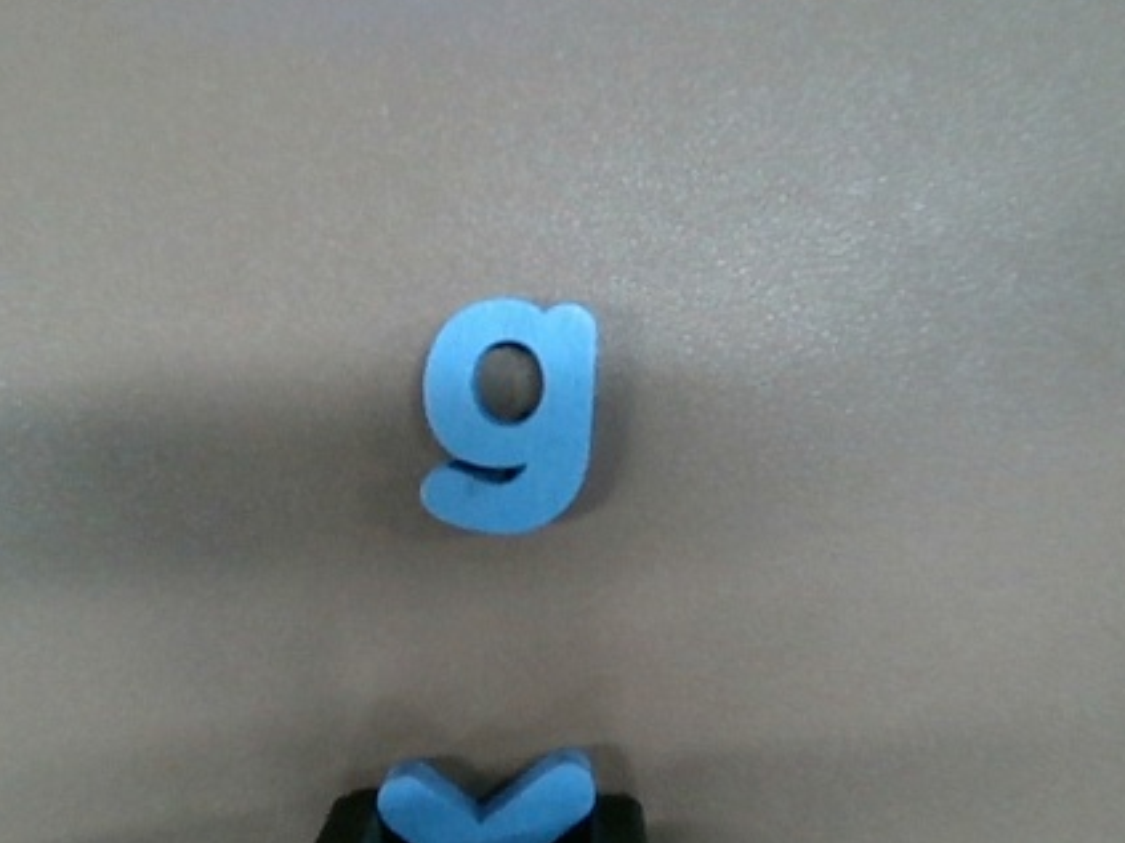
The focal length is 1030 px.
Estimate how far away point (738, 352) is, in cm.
14.6
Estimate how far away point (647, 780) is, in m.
0.153
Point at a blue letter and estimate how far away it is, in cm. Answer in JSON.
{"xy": [514, 472], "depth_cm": 14.4}
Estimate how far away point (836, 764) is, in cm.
15.3
